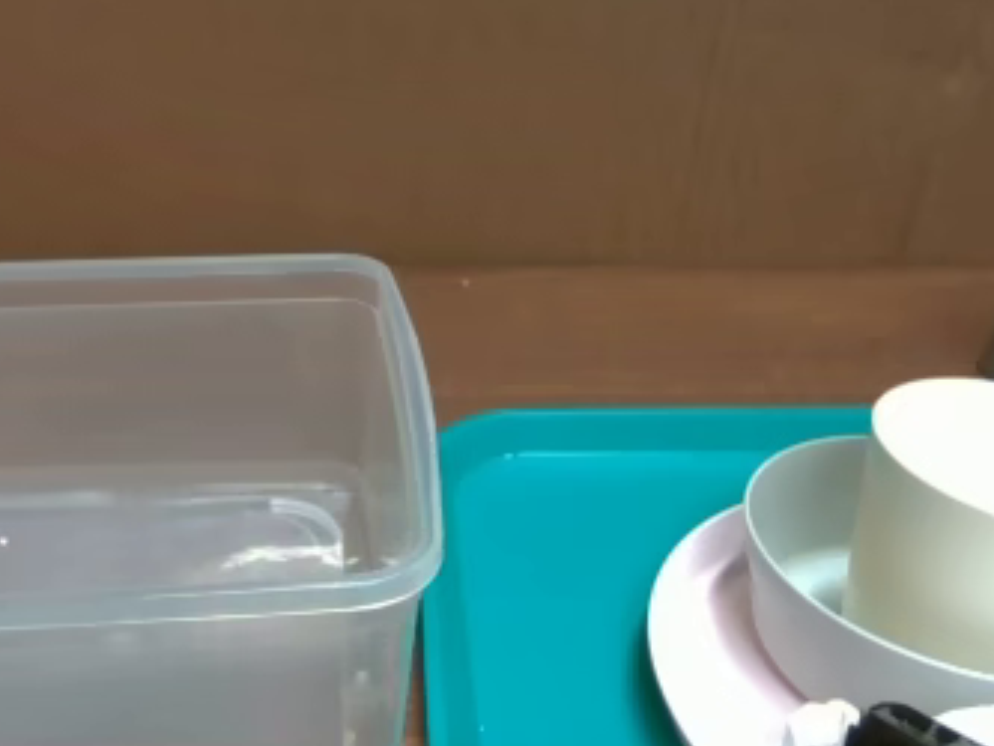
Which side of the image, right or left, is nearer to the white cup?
right
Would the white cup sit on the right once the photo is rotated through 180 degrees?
no
